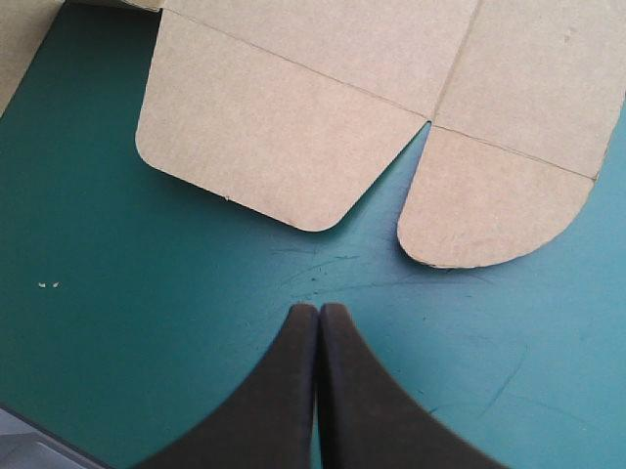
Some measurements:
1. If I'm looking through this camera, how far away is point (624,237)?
Approx. 9.8 in
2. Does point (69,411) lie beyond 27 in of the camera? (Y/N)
N
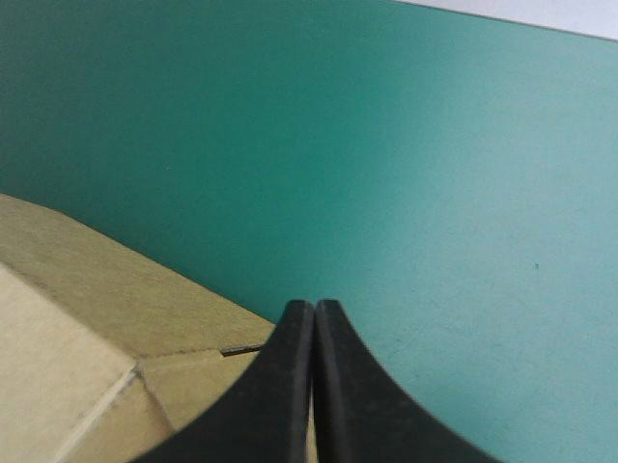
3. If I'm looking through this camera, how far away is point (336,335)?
Approx. 3.9 in
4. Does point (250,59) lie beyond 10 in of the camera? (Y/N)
Y
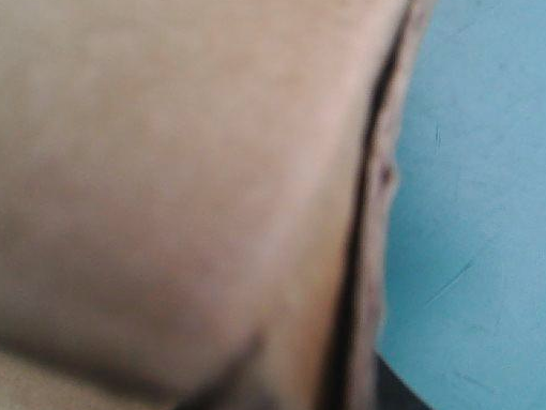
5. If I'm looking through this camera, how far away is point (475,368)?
Approx. 8.6 in
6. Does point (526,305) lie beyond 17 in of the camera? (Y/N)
N
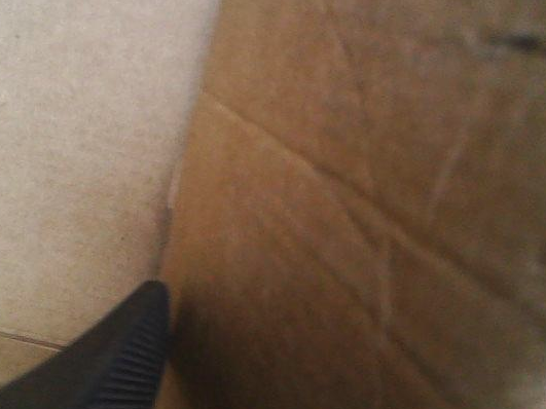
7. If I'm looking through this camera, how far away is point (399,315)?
Approx. 2.8 in
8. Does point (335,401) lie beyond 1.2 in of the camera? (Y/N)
Y
